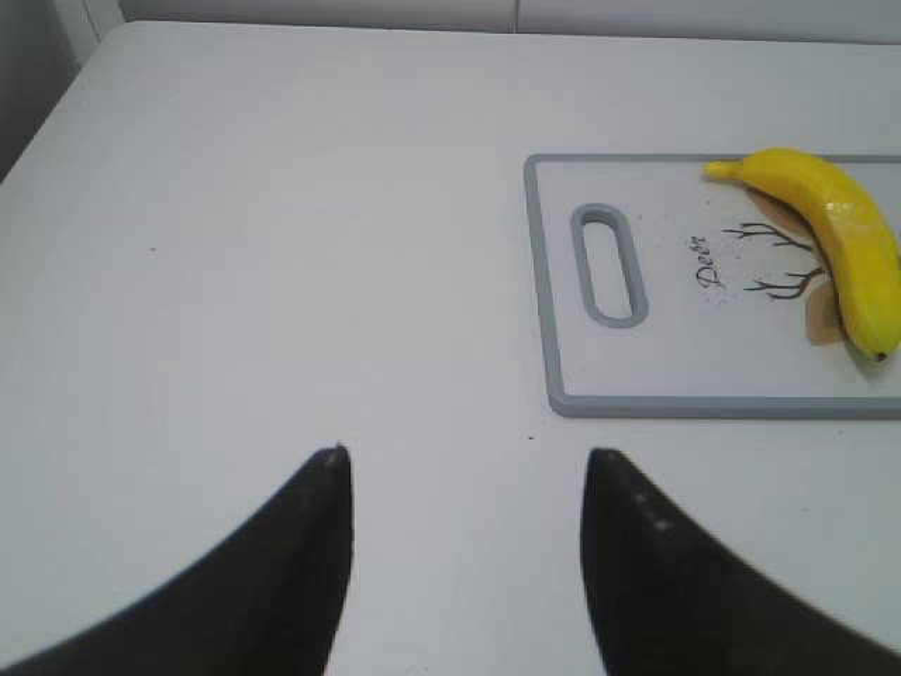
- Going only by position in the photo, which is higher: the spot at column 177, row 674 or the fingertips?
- the fingertips
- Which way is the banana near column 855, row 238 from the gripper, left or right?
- right
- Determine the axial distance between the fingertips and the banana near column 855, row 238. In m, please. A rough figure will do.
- 0.32 m
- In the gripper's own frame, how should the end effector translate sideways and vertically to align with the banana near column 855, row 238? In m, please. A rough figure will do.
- 0.24 m right / 0.03 m down
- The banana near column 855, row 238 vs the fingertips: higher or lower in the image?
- higher
